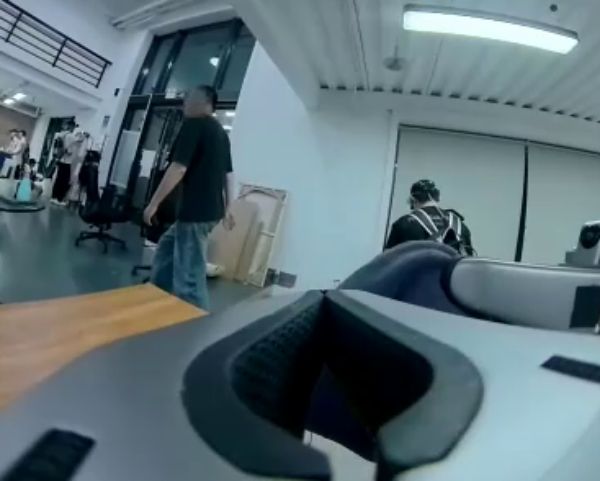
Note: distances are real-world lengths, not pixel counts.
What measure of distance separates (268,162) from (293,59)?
1.527 metres

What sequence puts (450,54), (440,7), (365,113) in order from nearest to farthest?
(440,7)
(450,54)
(365,113)

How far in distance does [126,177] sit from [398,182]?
5.443 m

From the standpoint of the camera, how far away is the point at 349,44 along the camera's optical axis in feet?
5.995

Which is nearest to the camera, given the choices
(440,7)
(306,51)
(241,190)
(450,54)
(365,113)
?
(440,7)

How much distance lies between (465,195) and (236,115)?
3533mm

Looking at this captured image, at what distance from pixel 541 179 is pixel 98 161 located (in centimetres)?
576.5

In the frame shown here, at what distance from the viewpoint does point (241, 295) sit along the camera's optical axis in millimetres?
2760

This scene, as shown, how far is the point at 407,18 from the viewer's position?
3.334ft

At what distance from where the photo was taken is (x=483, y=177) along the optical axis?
264.1 cm

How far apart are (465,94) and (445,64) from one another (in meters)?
0.669

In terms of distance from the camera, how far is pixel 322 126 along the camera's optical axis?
3062mm

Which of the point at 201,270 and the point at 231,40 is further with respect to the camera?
the point at 231,40

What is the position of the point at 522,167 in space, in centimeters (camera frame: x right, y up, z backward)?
(295.1, 78.9, -244.7)

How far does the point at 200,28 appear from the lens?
13.616 feet

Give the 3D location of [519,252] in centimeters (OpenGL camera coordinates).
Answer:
(279.4, -32.8, -258.4)

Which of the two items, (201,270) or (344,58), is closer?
(201,270)

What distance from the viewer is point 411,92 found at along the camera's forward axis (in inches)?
98.92

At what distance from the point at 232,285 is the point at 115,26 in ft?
23.386

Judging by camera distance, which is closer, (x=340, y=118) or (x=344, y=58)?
(x=344, y=58)

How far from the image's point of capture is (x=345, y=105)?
2930mm

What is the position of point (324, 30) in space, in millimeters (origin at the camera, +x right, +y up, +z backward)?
(193, 1857, -1675)

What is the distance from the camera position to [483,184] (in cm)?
265.2
